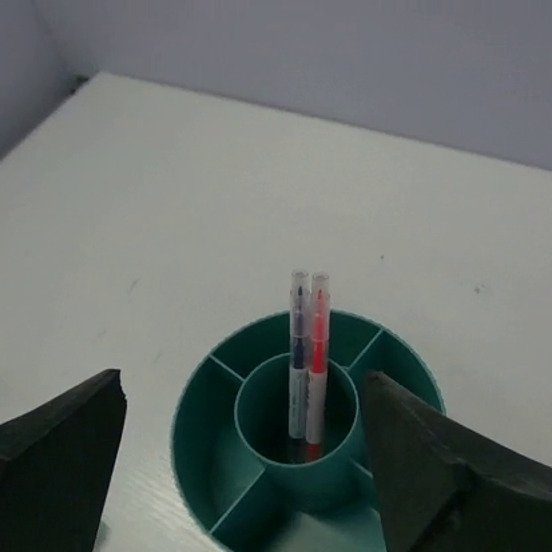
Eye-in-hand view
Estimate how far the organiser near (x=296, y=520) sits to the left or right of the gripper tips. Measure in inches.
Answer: Right 1.1 in.
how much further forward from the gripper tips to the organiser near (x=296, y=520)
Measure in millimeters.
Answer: ~31 mm.
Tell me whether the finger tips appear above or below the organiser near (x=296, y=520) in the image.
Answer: Above.
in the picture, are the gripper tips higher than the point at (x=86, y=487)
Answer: Yes.
